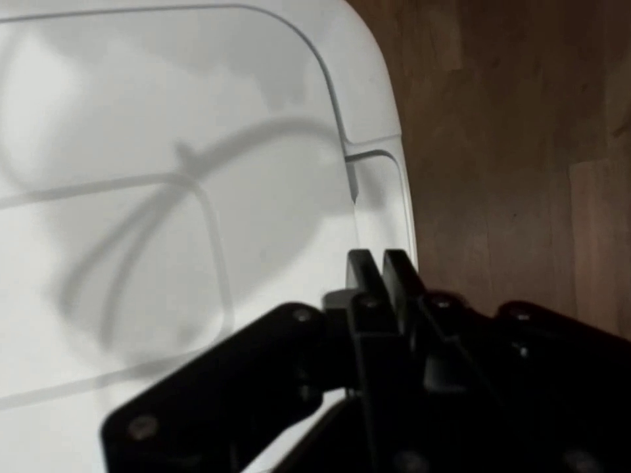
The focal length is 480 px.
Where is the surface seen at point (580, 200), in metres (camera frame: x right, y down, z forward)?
(0.557, -0.076, 1.042)

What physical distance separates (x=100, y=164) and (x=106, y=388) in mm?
117

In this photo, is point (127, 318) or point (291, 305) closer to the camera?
point (291, 305)

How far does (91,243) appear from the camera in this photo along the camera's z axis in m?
0.24

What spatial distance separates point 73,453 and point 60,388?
0.04 meters

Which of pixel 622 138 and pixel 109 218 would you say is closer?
pixel 109 218

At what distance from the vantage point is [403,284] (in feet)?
0.48

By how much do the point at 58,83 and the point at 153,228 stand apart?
8.4cm

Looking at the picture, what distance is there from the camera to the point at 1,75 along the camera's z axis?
0.737 ft

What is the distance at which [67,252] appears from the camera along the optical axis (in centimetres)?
23.8

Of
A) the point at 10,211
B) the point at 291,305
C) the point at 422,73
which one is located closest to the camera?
the point at 291,305

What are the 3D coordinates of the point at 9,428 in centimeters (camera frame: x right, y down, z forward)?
(-15.7, 9.8, 24.0)

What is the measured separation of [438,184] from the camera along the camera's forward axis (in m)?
0.95

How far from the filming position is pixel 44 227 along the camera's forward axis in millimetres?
235

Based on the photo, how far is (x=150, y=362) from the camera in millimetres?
255

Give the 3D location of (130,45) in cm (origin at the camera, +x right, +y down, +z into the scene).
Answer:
(-9.3, -9.6, 23.8)

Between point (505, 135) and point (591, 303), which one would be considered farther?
point (591, 303)

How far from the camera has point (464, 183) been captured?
960 mm

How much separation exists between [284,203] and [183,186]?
2.16 inches

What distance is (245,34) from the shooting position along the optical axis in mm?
253

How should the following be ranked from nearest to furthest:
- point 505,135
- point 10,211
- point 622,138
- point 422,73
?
point 10,211, point 422,73, point 505,135, point 622,138

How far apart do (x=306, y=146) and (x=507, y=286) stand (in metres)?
0.87

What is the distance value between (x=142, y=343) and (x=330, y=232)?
11.9 cm
